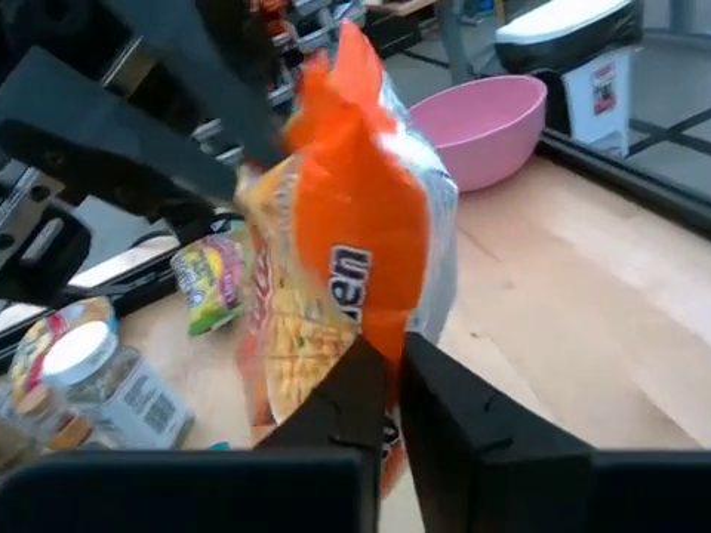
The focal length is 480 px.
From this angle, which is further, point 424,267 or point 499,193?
point 499,193

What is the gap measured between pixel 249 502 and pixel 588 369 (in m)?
0.29

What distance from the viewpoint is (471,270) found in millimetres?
393

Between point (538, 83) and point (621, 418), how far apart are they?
0.31 metres

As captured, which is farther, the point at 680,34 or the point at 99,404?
the point at 680,34

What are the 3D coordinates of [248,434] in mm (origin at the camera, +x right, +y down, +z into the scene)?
(-77, 120, 339)

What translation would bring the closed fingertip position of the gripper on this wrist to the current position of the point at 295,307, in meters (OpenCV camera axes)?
(-0.021, -0.010, 0.001)

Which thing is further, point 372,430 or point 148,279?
point 148,279

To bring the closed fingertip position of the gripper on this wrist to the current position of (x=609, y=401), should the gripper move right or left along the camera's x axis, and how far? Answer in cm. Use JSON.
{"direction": "right", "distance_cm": 13.2}

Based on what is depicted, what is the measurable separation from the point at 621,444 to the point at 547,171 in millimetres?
290

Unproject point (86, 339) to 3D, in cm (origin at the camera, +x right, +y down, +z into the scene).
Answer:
(-17.7, 4.8, 30.8)

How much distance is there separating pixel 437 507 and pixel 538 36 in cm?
174.8

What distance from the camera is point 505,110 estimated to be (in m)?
0.49

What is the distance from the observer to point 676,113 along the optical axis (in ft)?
6.61

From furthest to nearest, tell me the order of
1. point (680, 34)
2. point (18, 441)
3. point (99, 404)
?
point (680, 34) → point (18, 441) → point (99, 404)

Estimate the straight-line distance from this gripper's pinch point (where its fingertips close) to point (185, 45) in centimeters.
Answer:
9.5

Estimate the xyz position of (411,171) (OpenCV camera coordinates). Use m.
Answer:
(0.011, -0.019, 0.095)

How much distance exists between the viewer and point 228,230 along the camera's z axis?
54.8 cm

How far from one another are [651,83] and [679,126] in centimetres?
47.5

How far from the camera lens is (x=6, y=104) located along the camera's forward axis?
0.407ft

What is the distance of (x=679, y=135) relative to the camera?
6.184ft

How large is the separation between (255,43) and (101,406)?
25.7 cm

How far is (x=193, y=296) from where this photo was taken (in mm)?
451

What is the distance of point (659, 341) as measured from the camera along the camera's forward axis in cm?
28.4

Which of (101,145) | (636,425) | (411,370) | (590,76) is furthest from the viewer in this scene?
(590,76)

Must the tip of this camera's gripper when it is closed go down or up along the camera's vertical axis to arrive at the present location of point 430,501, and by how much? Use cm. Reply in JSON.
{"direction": "down", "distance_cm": 1.9}

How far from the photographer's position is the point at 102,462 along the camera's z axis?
1.36 inches
